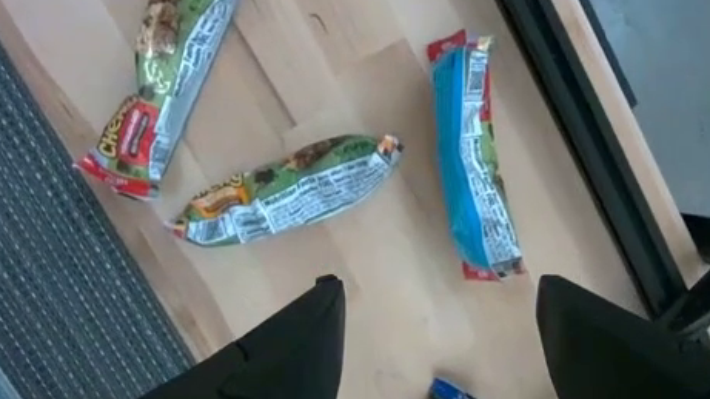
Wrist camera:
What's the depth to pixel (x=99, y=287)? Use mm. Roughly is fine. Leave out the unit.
284

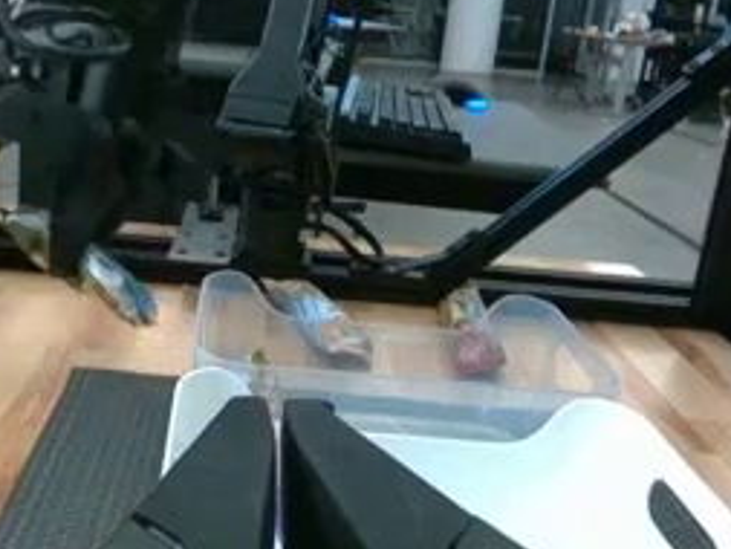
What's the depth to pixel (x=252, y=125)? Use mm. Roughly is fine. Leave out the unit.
701

